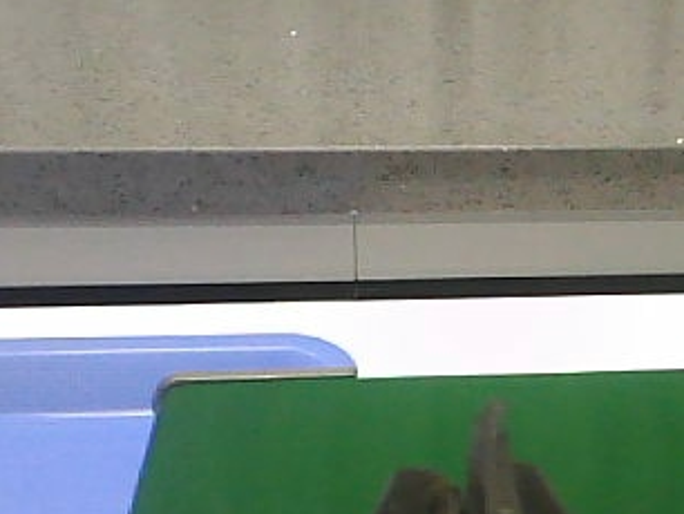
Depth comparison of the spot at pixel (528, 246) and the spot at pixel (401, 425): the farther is the spot at pixel (528, 246).
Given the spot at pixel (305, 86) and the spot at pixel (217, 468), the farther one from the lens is the spot at pixel (305, 86).
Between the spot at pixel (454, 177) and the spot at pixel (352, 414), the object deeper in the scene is the spot at pixel (454, 177).
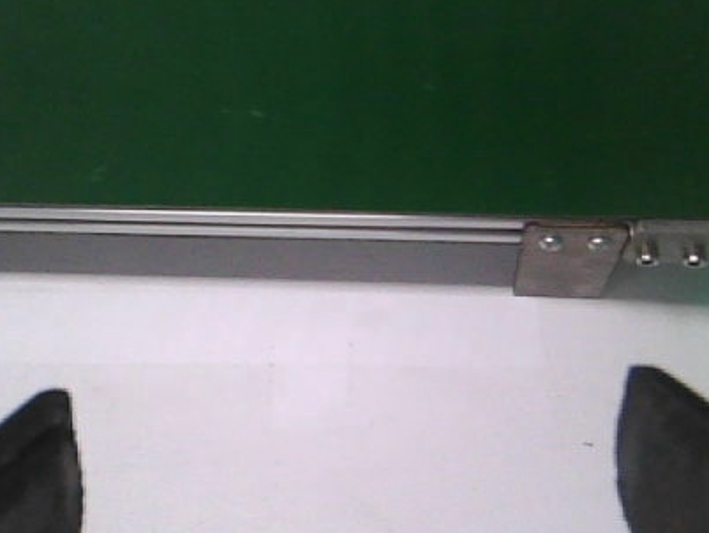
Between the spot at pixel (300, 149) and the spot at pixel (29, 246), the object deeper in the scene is the spot at pixel (29, 246).
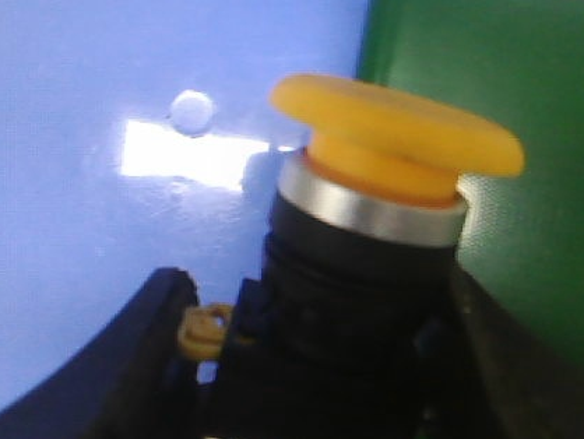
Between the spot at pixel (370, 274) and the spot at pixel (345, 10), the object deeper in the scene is the spot at pixel (345, 10).
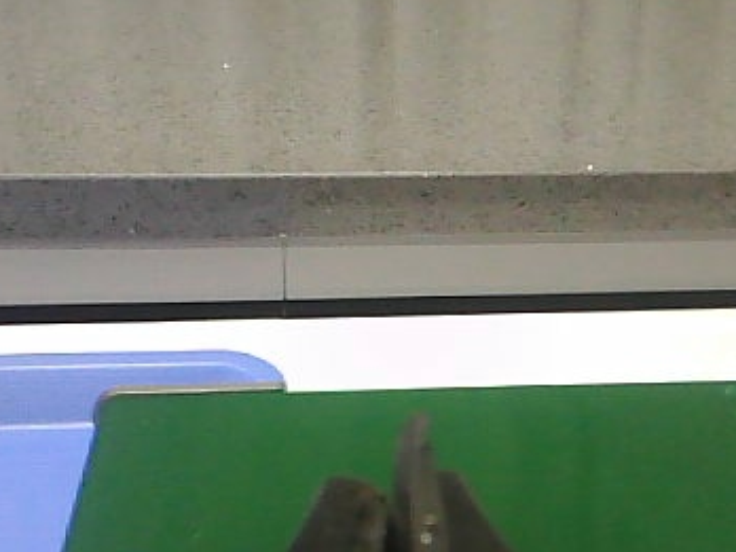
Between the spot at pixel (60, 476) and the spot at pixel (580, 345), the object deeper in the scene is the spot at pixel (580, 345).
